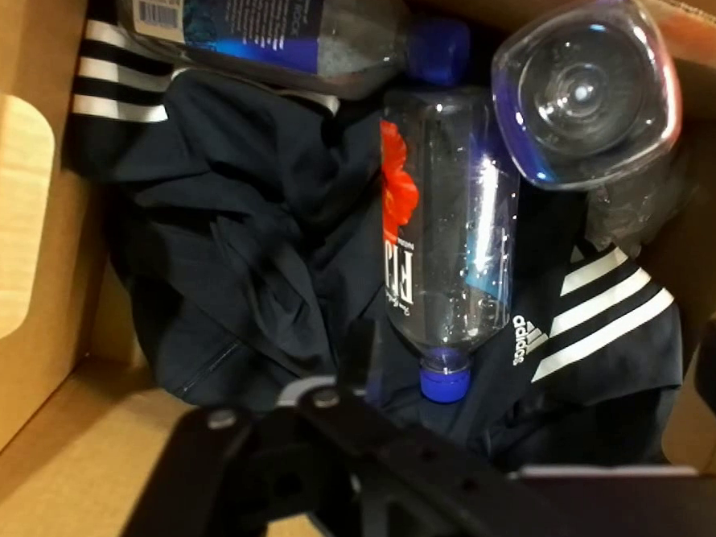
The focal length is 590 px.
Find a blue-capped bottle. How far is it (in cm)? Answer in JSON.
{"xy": [448, 170], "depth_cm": 28.7}
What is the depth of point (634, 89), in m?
0.21
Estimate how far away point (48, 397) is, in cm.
39.5
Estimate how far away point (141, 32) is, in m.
0.30
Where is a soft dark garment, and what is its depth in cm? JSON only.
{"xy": [233, 170], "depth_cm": 32.5}
